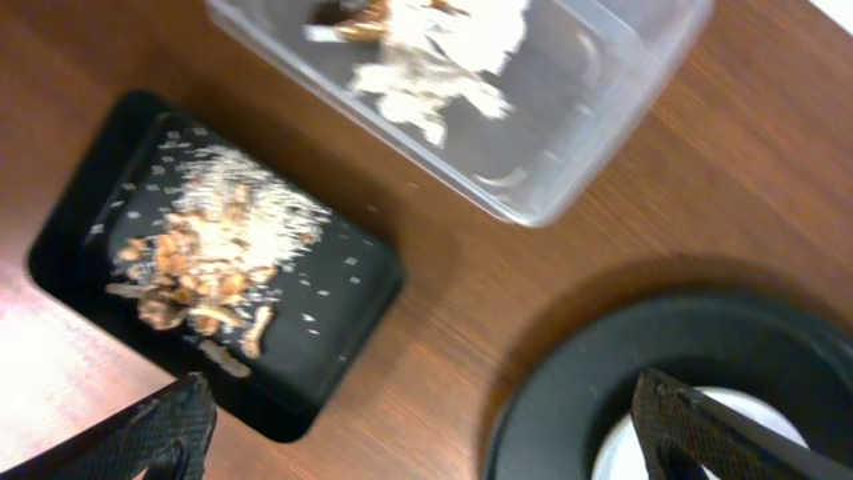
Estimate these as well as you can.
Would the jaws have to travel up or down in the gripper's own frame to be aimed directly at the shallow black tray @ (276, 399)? down
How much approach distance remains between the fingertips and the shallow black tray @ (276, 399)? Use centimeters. 21.1 cm
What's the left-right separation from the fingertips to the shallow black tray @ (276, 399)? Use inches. 5.3 in left
